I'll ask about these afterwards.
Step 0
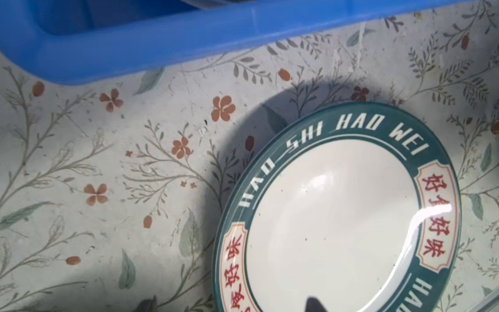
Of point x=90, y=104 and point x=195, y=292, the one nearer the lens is point x=90, y=104.
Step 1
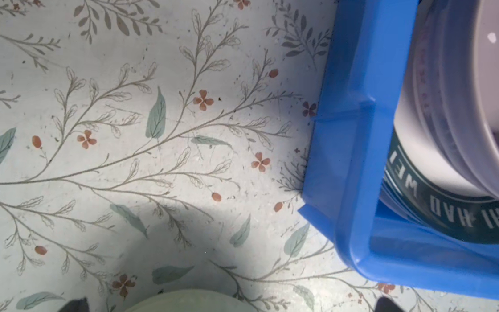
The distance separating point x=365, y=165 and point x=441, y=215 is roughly 4.3 in.
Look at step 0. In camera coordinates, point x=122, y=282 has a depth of 7.7 in.
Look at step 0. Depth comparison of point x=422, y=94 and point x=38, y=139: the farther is point x=422, y=94.
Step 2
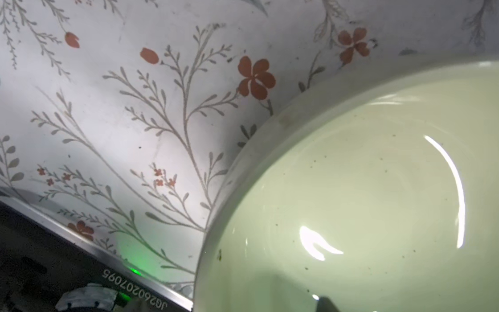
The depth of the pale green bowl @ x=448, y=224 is 6.3 in.
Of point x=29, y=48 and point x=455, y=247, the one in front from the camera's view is point x=29, y=48.
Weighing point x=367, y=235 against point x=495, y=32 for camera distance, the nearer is point x=495, y=32.
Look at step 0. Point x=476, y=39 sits 10.0 in from the camera.
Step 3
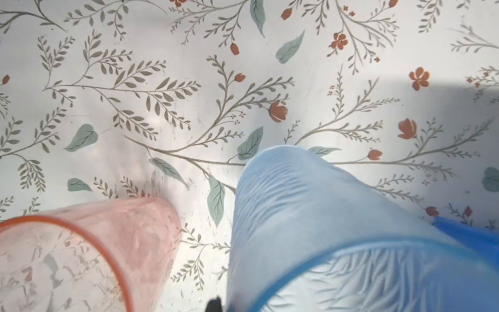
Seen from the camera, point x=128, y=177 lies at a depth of 10.1 in.
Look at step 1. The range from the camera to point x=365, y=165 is 5.7 in.
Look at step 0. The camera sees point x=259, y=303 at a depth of 8.8 in.
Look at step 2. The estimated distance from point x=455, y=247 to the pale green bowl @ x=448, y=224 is 0.4 in.
